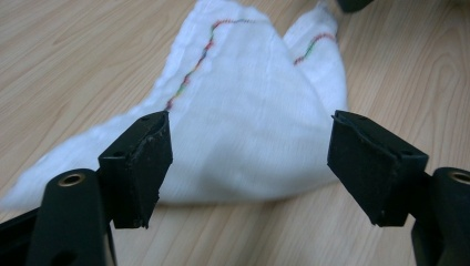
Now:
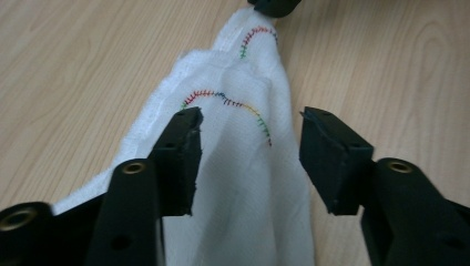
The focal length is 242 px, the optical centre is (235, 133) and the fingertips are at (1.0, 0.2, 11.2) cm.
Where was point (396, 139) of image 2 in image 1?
[415, 131]
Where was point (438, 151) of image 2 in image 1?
[448, 142]
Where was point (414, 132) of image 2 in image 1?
[430, 127]
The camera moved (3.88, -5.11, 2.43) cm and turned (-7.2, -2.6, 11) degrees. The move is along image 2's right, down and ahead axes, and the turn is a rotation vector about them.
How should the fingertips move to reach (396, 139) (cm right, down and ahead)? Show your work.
Same point in image 1: (415, 131)
Lens distortion: small
Without the rotation = (415, 131) rotated by (7.2, 2.6, -11) degrees = (429, 62)
Parallax in y = 62 - 139 = -77 px
Pixels from centre = 62 - 133 = -71 px
Depth = (focal length × move down - pixels from centre × move ahead) / parallax = (242 × (-5.11) - (-71) × 2.43) / (-77) = (-1236.62 - (-172.53)) / (-77) = -1064.09 / (-77) = 13.8 cm
Right of the camera ≈ 9.3 cm
Down from the camera ≈ 0.3 cm
Offset = (right, down, depth) - fingertips = (9.3, 0.3, 13.8) - (1.0, 0.2, 11.2) = (8.3, 0.1, 2.6) cm
Between the fingers? no
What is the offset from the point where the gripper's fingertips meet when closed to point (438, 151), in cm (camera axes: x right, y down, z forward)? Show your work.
Same point in image 1: (448, 142)
Lens distortion: small
Without the rotation = (448, 142) rotated by (7.2, 2.6, -11) degrees = (466, 67)
Parallax in y = 67 - 151 = -84 px
Pixels from centre = 67 - 133 = -66 px
Depth = (focal length × move down - pixels from centre × move ahead) / parallax = (242 × (-5.11) - (-66) × 2.43) / (-84) = (-1236.62 - (-160.38)) / (-84) = -1076.24 / (-84) = 12.8 cm
Right of the camera ≈ 10.9 cm
Down from the camera ≈ 1.0 cm
Offset = (right, down, depth) - fingertips = (10.9, 1.0, 12.8) - (1.0, 0.2, 11.2) = (9.9, 0.8, 1.6) cm
Between the fingers? no
